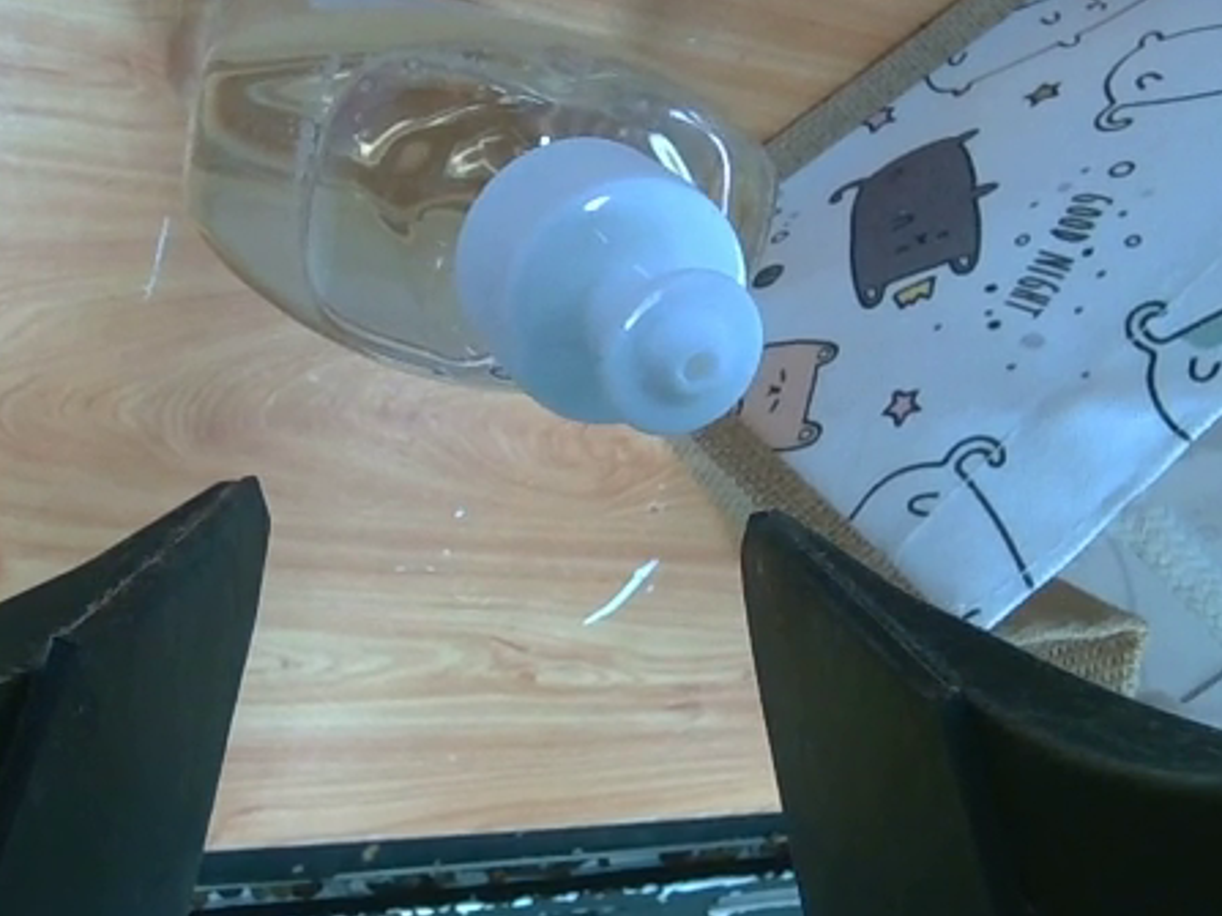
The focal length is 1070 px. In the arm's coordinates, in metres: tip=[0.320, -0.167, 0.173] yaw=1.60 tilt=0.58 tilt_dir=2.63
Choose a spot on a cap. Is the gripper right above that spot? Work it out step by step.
Cap: at (594, 266)
Going straight down, the gripper lands at: (322, 237)
Error right in the image ≈ 0.001 m
Error up in the image ≈ 0.043 m (measured parallel to the ground, though from here the point appears below the landing spot)
Image right, in the arm's axes = (cos(yaw), sin(yaw)) = (cos(1.60), sin(1.60)) = (-0.029, 1.000)
Image up, in the arm's axes = (-sin(yaw), cos(yaw)) = (-1.000, -0.029)
Move = error right * image right + error up * image up = 0.001 * (-0.029, 1.000) + 0.043 * (-1.000, -0.029) = (-0.043, 0.000) m
Target = tip + move = (0.320, -0.167) + (-0.043, 0.000) = (0.277, -0.167) m
Length of the move = sqrt((-0.043)^2 + 0.000^2) = 0.043 m
Lined up (within 0.02 m)? 0.043 >= 0.02, so no
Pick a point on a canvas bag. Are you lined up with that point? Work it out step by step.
Canvas bag: at (1070, 222)
Going straight down, the gripper lands at: (322, 237)
Error right in the image ≈ 0.151 m
Error up in the image ≈ 0.021 m
Image right, in the arm's axes = (cos(yaw), sin(yaw)) = (cos(1.60), sin(1.60)) = (-0.029, 1.000)
Image up, in the arm's axes = (-sin(yaw), cos(yaw)) = (-1.000, -0.029)
Move = error right * image right + error up * image up = 0.151 * (-0.029, 1.000) + 0.021 * (-1.000, -0.029) = (-0.025, 0.150) m
Target = tip + move = (0.320, -0.167) + (-0.025, 0.150) = (0.295, -0.017) m
Length of the move = sqrt((-0.025)^2 + 0.150^2) = 0.152 m
Lined up (within 0.02 m)? 0.152 >= 0.02, so no
